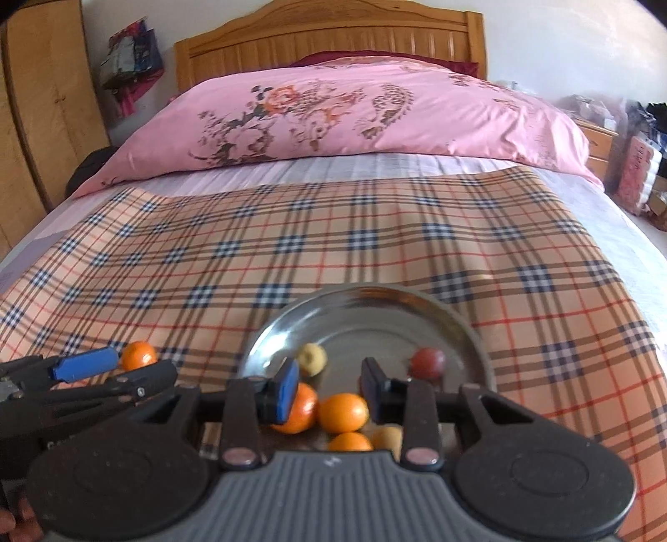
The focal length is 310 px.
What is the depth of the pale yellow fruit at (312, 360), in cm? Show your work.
Actual size ≈ 2.8 cm
Opposite edges: (305, 344), (319, 373)
Size in the image = √((319 - 305)² + (373 - 344)²) = 32 px
Distance = focal length · actual size / size in the image = 310 · 2.8 / 32 = 27.1 cm
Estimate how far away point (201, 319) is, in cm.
33.8
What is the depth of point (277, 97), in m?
0.69
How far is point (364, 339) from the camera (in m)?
0.30
